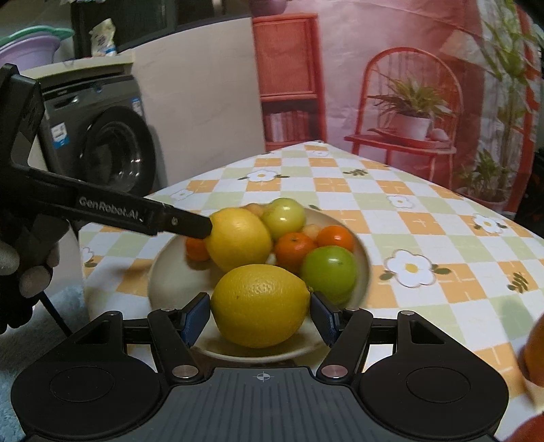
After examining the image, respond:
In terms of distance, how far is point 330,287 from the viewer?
0.577 feet

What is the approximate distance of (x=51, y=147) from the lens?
0.596 metres

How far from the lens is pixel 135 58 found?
3.045ft

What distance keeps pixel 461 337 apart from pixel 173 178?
1.398m

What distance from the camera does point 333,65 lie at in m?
0.645

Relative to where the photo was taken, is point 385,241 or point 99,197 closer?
point 99,197

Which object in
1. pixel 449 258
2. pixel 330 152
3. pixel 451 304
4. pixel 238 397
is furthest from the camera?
pixel 330 152

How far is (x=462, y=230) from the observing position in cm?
26.6

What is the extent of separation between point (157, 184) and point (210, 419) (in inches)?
55.05

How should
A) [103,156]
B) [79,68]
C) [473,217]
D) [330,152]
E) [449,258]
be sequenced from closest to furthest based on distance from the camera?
[449,258]
[473,217]
[330,152]
[79,68]
[103,156]

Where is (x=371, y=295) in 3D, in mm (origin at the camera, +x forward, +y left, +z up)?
(206, -98, -51)

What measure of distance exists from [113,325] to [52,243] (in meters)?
0.115

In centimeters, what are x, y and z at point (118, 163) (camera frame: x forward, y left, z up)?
(105.4, 68.6, 35.9)

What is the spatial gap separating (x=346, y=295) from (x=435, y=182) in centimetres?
91.1

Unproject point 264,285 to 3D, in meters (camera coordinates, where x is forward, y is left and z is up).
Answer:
(0.128, -0.002, -0.024)

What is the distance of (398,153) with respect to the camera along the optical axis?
77.5 centimetres

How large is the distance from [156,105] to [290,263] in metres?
1.228

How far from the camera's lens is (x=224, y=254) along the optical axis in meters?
0.206

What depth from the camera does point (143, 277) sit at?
0.822ft

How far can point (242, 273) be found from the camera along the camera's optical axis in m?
0.134

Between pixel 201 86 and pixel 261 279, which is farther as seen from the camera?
pixel 201 86

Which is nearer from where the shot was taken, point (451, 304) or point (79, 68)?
point (451, 304)

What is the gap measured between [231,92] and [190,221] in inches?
41.30
